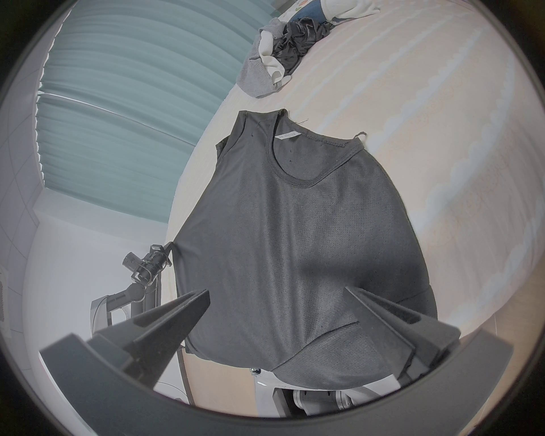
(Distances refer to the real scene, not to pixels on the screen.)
Any idea how far the point at 373,274 is from the point at 163,278?
About 109.4 cm.
Distance of the point at 340,284 relative to the point at 406,206?
About 8.0 cm.
Please tell me the depth of the point at 246,123 as seen from the camera.
About 32.4 cm.
distance camera the point at 168,232
About 103.8 cm.
How much distance separates the camera from the point at 373,274?
About 9.1 cm.
Camera distance of the point at 253,335?
About 16.1 cm.
When you look at this photo, can you tell me which of the two, the point at 406,206 or the point at 340,284, is positioned farther away from the camera that took it?
The point at 340,284.
Is the point at 163,278 more than 35 cm from where the picture was taken?
Yes.
